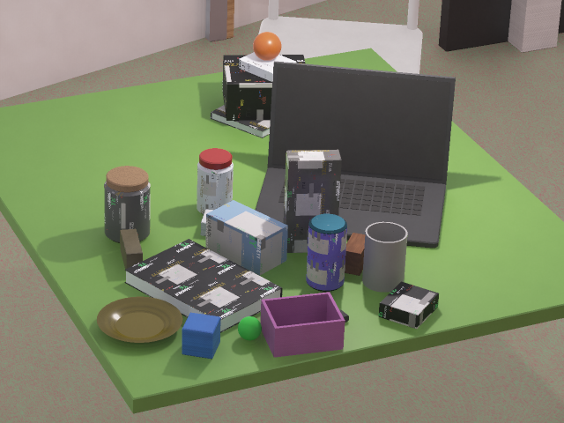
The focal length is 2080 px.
Operator: What is the true 3D distance from the can seen at (326, 252) to the block seen at (130, 248)? Roughly is fine.
Robot: 0.3 metres
Operator: Check: the plate seen at (139, 319) nearer than 2.1 metres to camera?
Robot: no
Operator: Range to the block seen at (130, 248)? Roughly is fine.
Robot: 3.6 metres
Operator: Which of pixel (557, 337) and the cube seen at (201, 336) is at the greater distance from the camera?
Robot: pixel (557, 337)
Operator: Checking: how far is the plate seen at (139, 319) from pixel (557, 337)? Roughly is fine.
Robot: 1.9 metres
Operator: Need depth of pixel (112, 223) from the camera. Roughly is fine.
Robot: 3.7 metres
